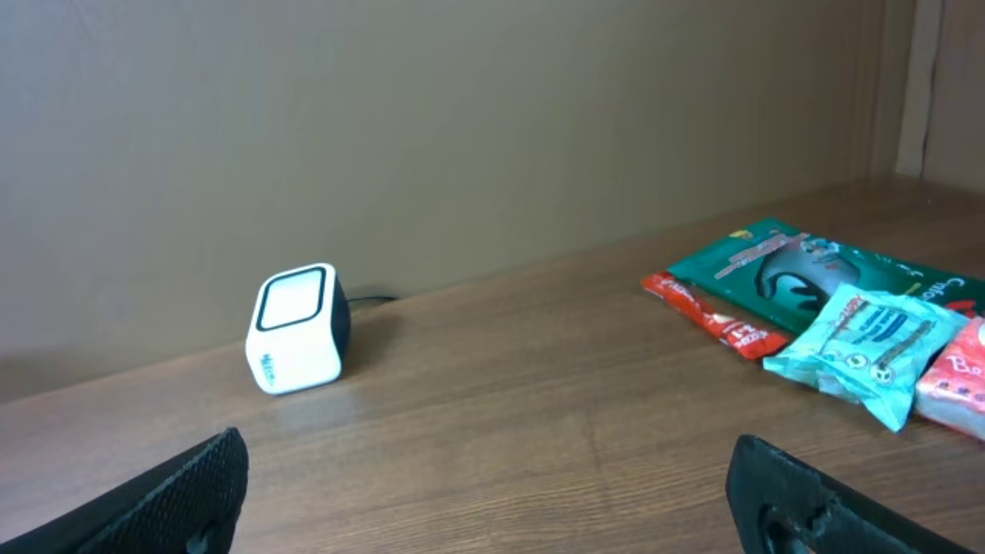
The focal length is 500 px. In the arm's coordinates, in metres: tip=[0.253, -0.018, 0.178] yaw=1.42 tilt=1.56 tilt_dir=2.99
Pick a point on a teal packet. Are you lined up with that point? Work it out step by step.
Teal packet: pixel (859, 354)
Spot straight below the gripper: below the picture
Error right in the picture ≈ 0.202 m
Error up in the picture ≈ 0.193 m
Picture right, in the arm's axes = (cos(yaw), sin(yaw)) = (cos(1.42), sin(1.42)) = (0.150, 0.989)
Picture up, in the arm's axes = (-sin(yaw), cos(yaw)) = (-0.989, 0.150)
Move = error right * picture right + error up * picture up = 0.202 * (0.150, 0.989) + 0.193 * (-0.989, 0.150) = (-0.161, 0.229) m
Target = tip + move = (0.253, -0.018) + (-0.161, 0.229) = (0.092, 0.211) m
Length of the move = sqrt((-0.161)^2 + 0.229^2) = 0.280 m
Lined up (within 0.02 m)? 0.280 >= 0.02, so no
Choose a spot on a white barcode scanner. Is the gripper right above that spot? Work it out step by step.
White barcode scanner: pixel (299, 325)
Spot straight below the gripper: below the picture
Error right in the picture ≈ -0.226 m
Error up in the picture ≈ 0.355 m
Picture right, in the arm's axes = (cos(yaw), sin(yaw)) = (cos(1.42), sin(1.42)) = (0.150, 0.989)
Picture up, in the arm's axes = (-sin(yaw), cos(yaw)) = (-0.989, 0.150)
Move = error right * picture right + error up * picture up = -0.226 * (0.150, 0.989) + 0.355 * (-0.989, 0.150) = (-0.385, -0.170) m
Target = tip + move = (0.253, -0.018) + (-0.385, -0.170) = (-0.132, -0.188) m
Length of the move = sqrt((-0.385)^2 + (-0.170)^2) = 0.421 m
Lined up (within 0.02 m)? 0.421 >= 0.02, so no
